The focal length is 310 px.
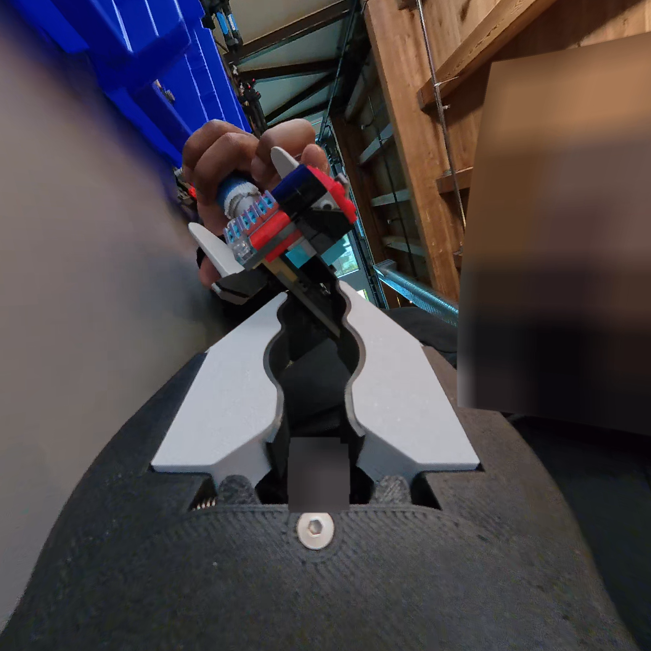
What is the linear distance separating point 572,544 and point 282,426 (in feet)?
0.188

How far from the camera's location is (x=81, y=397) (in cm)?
15.7

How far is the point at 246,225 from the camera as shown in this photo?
0.113 meters

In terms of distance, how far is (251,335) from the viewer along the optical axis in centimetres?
10.0

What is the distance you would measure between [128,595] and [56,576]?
15mm

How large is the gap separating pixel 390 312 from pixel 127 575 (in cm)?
44.5

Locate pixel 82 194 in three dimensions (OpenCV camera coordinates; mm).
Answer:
(-176, -95, 213)

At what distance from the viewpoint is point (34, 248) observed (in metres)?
0.159

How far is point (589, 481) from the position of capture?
0.215 m

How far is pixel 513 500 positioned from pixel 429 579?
0.025m

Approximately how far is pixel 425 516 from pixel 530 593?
1.6 centimetres

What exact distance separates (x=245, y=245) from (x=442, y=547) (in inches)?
4.07

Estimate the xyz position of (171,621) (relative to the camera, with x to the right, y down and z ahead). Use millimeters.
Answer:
(-21, 40, 41)

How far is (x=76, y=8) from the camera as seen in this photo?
0.700ft

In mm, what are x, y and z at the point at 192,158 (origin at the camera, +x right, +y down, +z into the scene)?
(-101, -126, 224)

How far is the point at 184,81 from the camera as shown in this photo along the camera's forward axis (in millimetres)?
482

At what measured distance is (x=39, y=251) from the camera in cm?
16.1

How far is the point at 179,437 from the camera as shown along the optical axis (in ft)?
0.224
